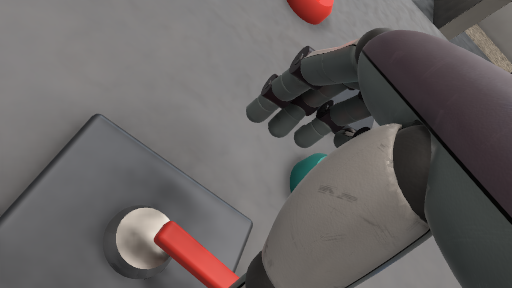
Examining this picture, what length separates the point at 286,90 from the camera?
0.19 metres

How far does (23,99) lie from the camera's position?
24.5 centimetres

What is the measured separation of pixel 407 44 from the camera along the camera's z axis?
10.3 centimetres

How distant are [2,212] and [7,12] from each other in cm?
14.2

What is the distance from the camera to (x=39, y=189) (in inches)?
8.24

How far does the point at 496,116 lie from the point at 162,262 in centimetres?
19.6

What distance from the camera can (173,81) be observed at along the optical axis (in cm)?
32.2

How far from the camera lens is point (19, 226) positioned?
0.20m

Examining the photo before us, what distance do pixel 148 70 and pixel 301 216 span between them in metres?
0.25

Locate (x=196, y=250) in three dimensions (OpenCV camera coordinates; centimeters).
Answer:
(-3.3, 5.9, 20.7)

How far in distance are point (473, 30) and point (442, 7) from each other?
194.8cm

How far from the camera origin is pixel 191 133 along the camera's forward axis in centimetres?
31.1

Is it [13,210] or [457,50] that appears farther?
[13,210]

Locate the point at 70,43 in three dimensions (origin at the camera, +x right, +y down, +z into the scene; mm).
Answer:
(-139, -75, 280)

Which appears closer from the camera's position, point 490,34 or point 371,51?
point 371,51

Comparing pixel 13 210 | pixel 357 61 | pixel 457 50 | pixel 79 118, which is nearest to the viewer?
pixel 457 50

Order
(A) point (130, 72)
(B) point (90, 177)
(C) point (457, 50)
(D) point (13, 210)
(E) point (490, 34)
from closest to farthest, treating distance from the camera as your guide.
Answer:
(C) point (457, 50), (D) point (13, 210), (B) point (90, 177), (A) point (130, 72), (E) point (490, 34)

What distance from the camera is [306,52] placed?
176 mm

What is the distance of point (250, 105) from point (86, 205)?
11.3 centimetres

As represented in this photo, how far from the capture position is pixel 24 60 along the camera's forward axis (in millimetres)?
255

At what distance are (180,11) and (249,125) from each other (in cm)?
12.9

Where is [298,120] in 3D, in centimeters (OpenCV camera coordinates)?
(2.5, -1.4, 22.3)

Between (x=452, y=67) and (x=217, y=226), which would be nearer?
(x=452, y=67)
